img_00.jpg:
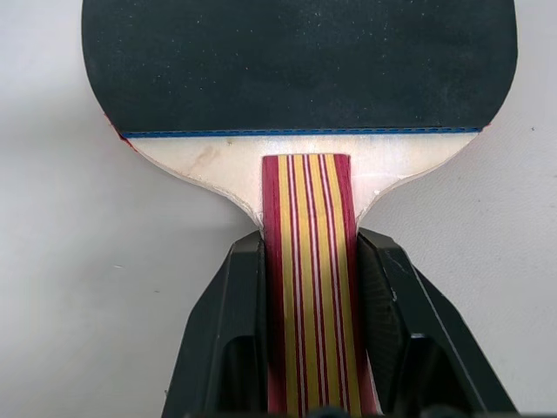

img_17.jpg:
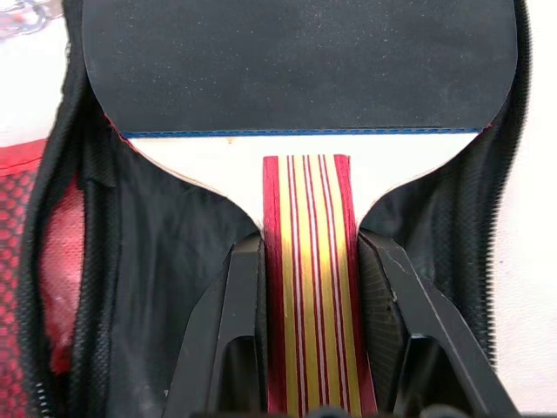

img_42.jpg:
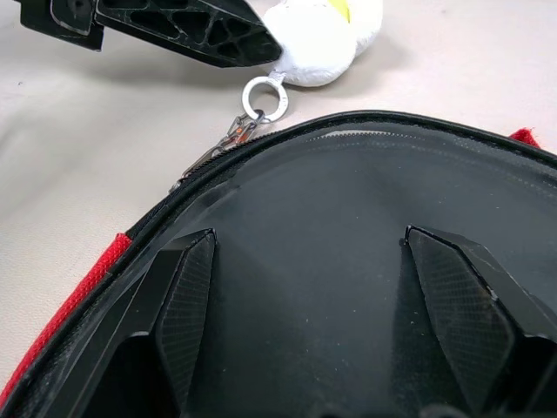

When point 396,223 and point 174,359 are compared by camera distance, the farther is point 396,223.
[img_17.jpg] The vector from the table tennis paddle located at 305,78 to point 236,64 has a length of 2.3 cm.
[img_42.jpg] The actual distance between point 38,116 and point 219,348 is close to 14.0 cm.
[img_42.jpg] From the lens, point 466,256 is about 7.3 cm away.
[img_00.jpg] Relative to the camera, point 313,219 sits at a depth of 8.7 cm.
